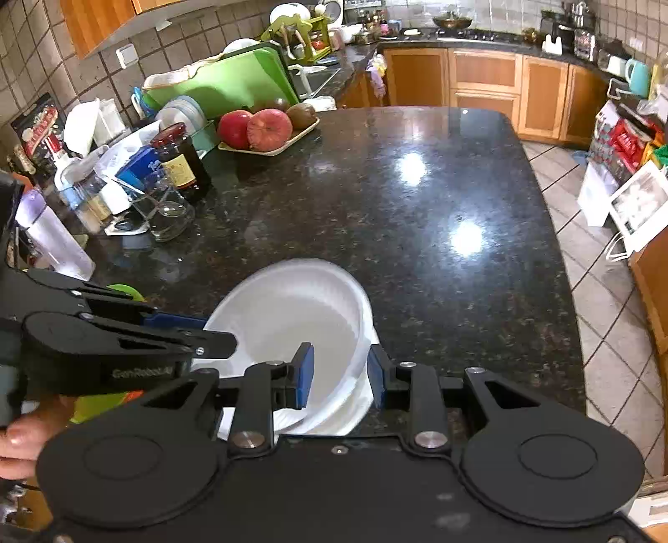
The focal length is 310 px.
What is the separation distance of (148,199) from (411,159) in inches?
16.38

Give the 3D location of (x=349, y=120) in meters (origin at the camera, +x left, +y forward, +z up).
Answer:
(-0.014, 0.568, 0.306)

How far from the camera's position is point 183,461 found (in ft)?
0.15

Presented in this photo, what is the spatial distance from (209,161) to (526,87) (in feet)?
8.18

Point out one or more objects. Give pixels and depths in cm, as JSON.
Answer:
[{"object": "green cutting board", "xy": [226, 92], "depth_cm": 62.1}]

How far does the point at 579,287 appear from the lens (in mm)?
1297

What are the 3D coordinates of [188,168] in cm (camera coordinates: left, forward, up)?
(25.2, 44.6, 17.3)

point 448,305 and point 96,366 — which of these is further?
point 448,305

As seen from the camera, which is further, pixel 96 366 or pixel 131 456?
pixel 96 366

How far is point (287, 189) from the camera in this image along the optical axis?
447mm

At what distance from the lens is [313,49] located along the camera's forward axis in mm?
1575

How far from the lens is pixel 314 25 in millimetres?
1574

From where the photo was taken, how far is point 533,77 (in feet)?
5.69

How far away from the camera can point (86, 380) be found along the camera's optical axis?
0.09 metres

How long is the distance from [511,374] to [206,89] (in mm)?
806

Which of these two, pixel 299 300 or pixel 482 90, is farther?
pixel 482 90

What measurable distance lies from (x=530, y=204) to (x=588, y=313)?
4.408 feet

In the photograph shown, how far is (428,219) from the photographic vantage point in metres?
0.35
